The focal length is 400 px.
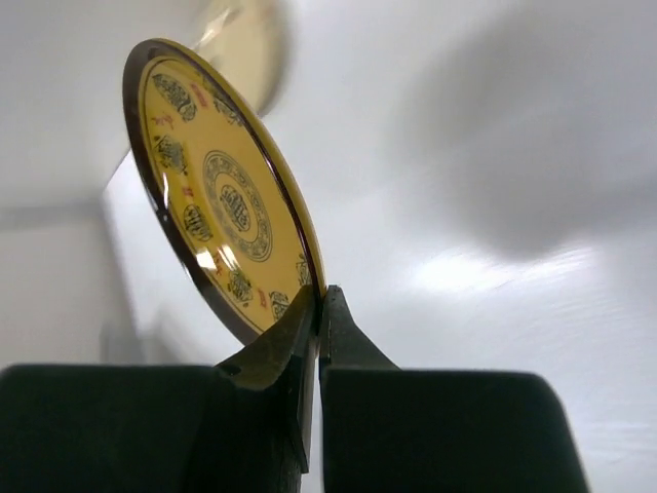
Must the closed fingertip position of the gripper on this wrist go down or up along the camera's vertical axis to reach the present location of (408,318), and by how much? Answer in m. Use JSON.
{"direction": "down", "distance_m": 0.045}

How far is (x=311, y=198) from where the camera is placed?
0.404m

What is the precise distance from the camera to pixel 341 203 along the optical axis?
14.83 inches

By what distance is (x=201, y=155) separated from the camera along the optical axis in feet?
0.604

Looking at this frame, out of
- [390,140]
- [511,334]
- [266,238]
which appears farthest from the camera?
[390,140]

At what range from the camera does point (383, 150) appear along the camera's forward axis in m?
0.337

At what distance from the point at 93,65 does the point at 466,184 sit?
18.44 inches

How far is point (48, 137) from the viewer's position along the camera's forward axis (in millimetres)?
596

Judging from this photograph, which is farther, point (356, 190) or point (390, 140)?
point (356, 190)

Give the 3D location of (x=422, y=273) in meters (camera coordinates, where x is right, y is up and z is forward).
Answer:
(0.068, -0.024, 0.326)

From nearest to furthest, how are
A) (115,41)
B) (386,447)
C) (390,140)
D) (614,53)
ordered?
1. (386,447)
2. (614,53)
3. (390,140)
4. (115,41)

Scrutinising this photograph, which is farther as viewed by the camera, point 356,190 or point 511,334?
point 356,190

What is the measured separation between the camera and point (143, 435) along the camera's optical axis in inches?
1.20

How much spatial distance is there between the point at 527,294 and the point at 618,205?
7.7 cm

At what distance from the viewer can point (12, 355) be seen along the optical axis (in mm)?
708

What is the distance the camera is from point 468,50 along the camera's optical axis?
0.277 metres

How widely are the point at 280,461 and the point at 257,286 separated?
0.429ft

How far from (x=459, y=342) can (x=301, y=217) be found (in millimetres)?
219

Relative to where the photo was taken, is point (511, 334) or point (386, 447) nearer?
point (386, 447)

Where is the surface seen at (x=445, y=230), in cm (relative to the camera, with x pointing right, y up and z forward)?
(8.2, 1.0, 30.7)

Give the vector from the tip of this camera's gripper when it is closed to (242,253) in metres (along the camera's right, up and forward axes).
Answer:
(-0.040, 0.015, 0.044)

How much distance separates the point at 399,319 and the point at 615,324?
0.158m

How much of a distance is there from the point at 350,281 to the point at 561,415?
13.75 inches

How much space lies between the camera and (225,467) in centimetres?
3.8

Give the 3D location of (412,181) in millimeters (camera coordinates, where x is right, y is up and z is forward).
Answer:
(59, 50, 321)

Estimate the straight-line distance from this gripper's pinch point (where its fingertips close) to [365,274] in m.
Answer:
0.220

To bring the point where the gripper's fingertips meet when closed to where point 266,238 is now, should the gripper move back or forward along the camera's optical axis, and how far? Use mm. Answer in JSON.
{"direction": "forward", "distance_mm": 24}
